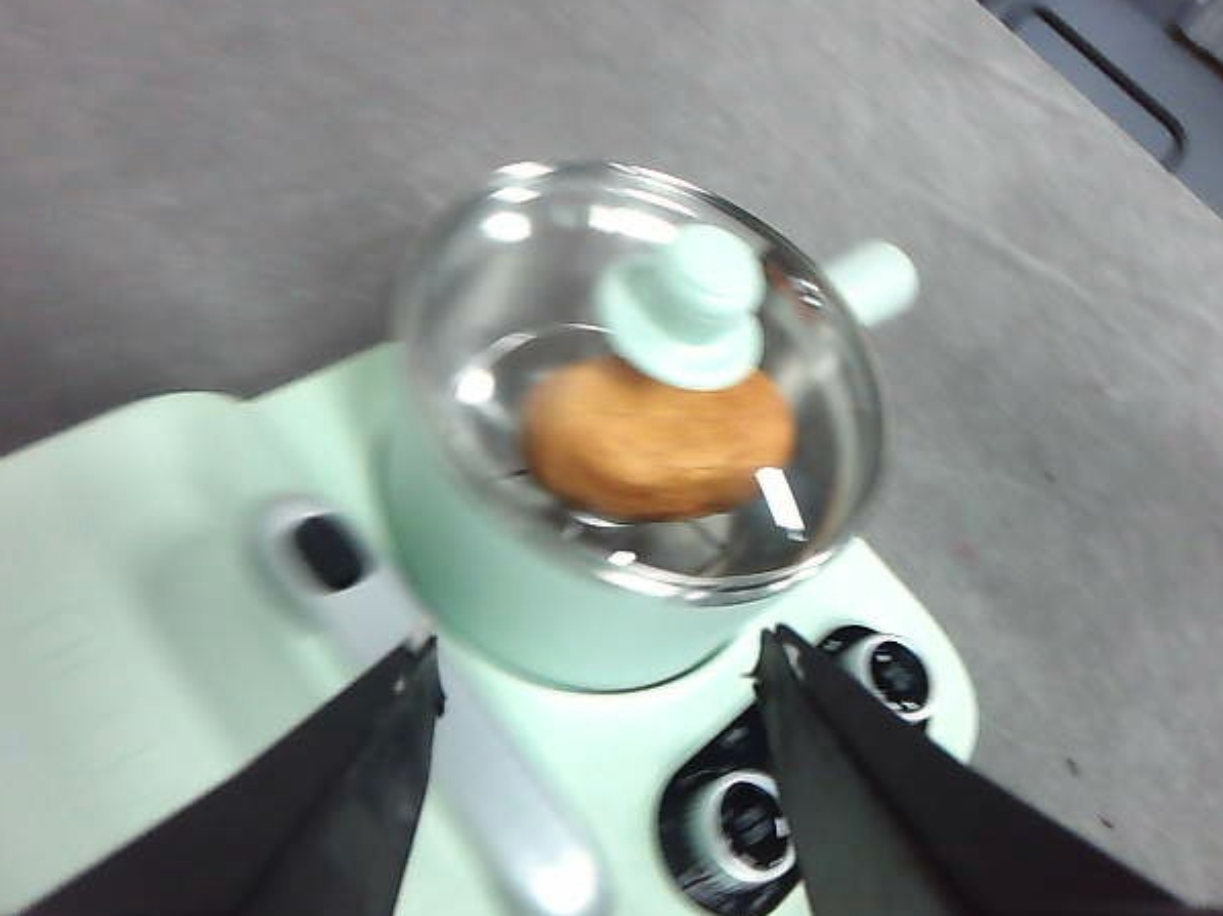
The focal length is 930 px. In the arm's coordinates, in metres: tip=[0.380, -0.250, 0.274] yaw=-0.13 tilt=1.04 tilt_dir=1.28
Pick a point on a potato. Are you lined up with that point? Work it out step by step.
Potato: at (656, 441)
Spot straight below the gripper: (452, 910)
Gap right in the picture ~ 0.044 m
Gap up in the picture ~ 0.120 m
Picture right, in the arm's axes = (cos(yaw), sin(yaw)) = (cos(-0.13), sin(-0.13)) = (0.992, -0.130)
Picture up, in the arm's axes = (-sin(yaw), cos(yaw)) = (0.130, 0.992)
Move = gap right * picture right + gap up * picture up = 0.044 * (0.992, -0.130) + 0.120 * (0.130, 0.992) = (0.059, 0.113) m
Goal = tip + move = (0.380, -0.250) + (0.059, 0.113) = (0.439, -0.137) m
Length of the move = sqrt(0.059**2 + 0.113**2) = 0.127 m
Lined up (within 0.02 m)? 0.127 >= 0.02, so no
